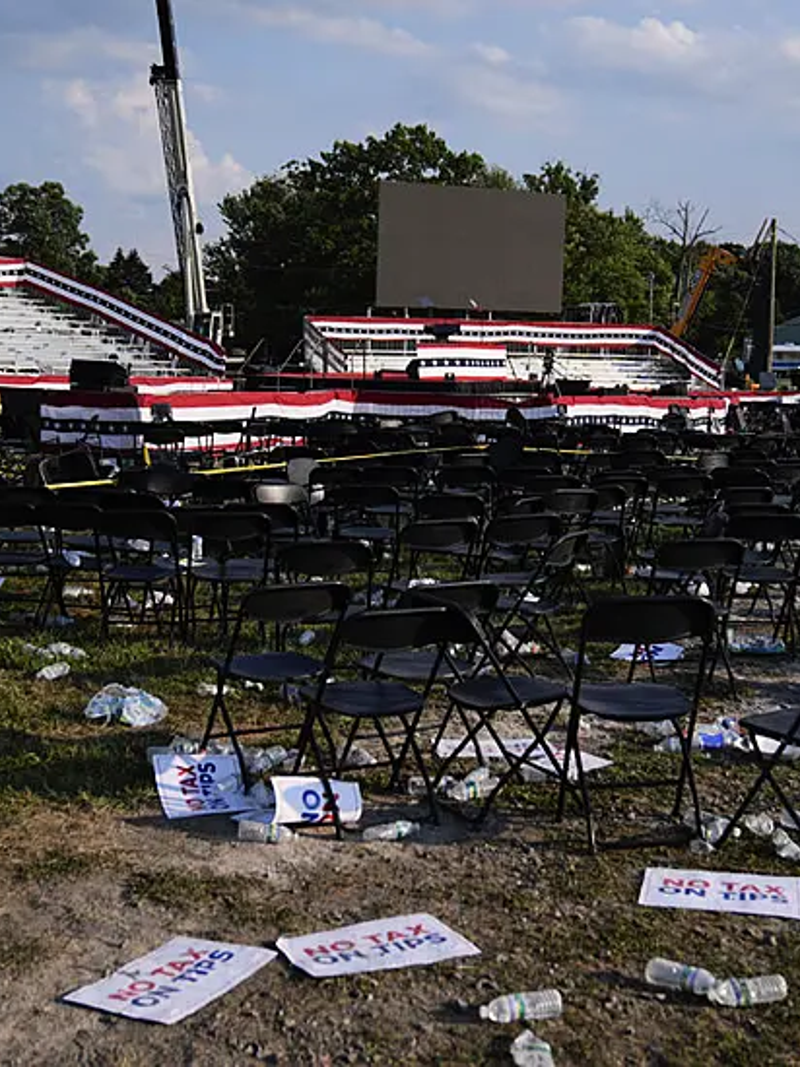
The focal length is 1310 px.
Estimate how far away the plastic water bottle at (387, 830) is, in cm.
450.8
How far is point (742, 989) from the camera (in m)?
3.404
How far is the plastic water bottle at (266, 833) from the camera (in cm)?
446.9
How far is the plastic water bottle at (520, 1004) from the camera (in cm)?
329.1
